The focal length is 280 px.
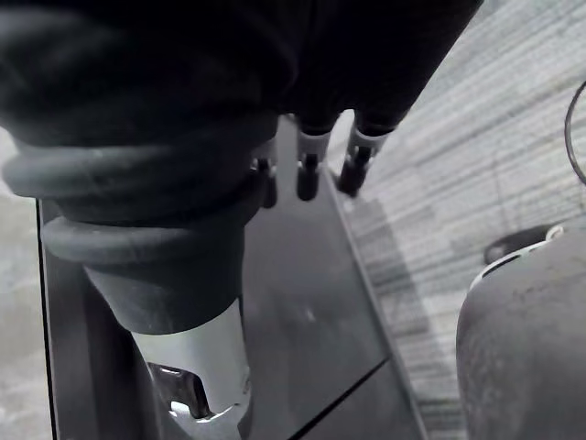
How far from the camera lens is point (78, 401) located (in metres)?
0.13

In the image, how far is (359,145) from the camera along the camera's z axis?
0.15m

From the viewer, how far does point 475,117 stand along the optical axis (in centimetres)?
55.2

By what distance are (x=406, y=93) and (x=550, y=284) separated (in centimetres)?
12.7

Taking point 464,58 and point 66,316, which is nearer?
point 66,316

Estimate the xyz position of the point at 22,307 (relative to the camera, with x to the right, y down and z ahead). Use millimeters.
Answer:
(-124, 35, 131)

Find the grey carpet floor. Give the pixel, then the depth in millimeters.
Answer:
(439, 182), 588 millimeters

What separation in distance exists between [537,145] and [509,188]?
8.3 cm

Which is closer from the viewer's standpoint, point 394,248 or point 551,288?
point 551,288

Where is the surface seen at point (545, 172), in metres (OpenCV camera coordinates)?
(0.447, -0.104, 0.480)

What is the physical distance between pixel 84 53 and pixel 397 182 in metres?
0.68

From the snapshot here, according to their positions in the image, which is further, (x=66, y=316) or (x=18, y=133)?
(x=66, y=316)

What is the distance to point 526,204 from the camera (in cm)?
49.6

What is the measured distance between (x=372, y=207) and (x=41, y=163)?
0.68 m

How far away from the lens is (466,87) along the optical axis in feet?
1.85

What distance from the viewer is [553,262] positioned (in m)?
0.15

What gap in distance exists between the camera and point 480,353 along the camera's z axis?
0.473ft

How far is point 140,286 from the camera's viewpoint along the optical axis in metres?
0.06
